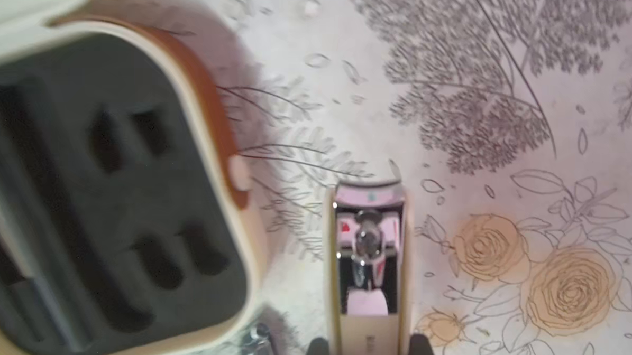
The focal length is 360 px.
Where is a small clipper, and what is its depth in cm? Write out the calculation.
Pixel: (367, 274)
Edge pixels: (329, 330), (405, 328)
Span in the image = √((405 − 329)² + (330 − 328)²) = 76 px
True span ≈ 1.8 cm
Depth = focal length × true span / span in the image = 360 × 1.8 / 76 = 8.5 cm
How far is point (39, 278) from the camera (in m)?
0.128
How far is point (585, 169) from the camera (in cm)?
13.5
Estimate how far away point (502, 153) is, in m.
0.133
